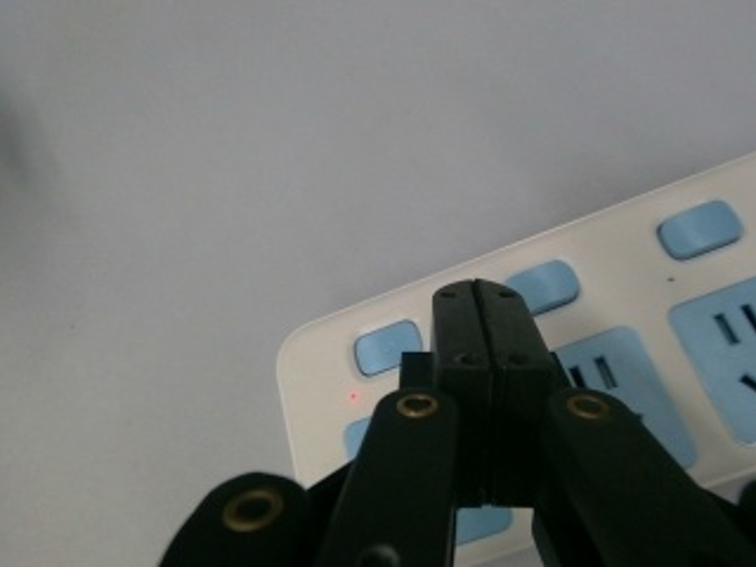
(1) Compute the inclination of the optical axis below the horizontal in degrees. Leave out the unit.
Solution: 62
